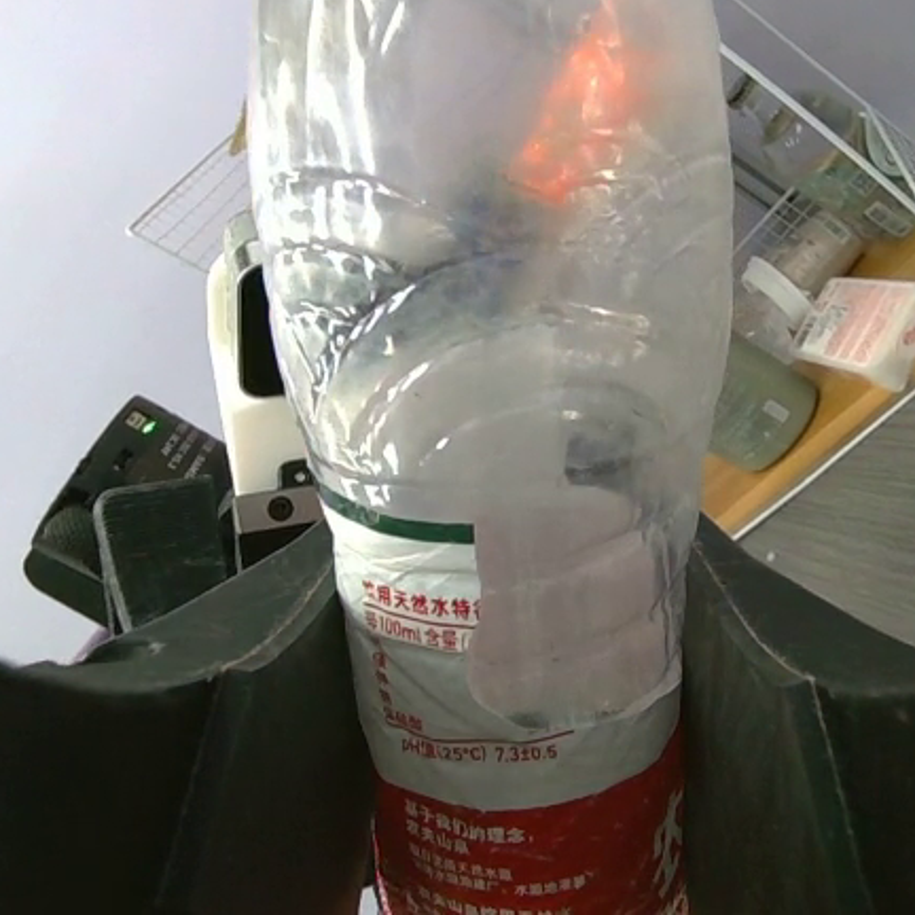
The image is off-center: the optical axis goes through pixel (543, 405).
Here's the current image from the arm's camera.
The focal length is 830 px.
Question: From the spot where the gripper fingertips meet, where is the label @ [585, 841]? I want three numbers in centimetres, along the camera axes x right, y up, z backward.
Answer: [0.8, -3.3, 5.2]

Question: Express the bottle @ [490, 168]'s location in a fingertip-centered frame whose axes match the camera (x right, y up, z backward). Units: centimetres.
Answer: [-0.3, 4.3, 6.3]

